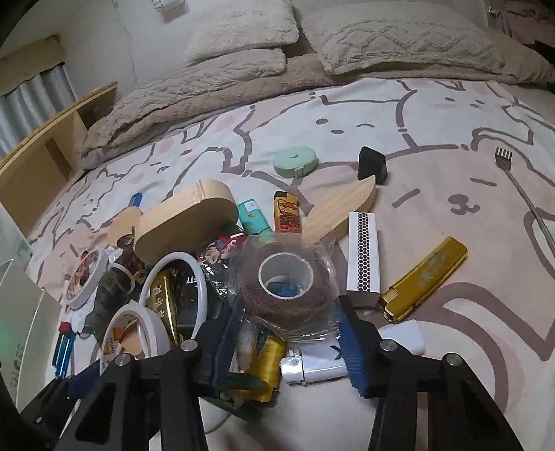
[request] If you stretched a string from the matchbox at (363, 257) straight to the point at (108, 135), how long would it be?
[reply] 86.1 centimetres
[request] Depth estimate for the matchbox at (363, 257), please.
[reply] 12.9 centimetres
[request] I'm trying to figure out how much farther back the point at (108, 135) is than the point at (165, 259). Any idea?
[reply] 44.2 centimetres
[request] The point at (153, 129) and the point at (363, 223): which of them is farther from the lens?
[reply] the point at (153, 129)
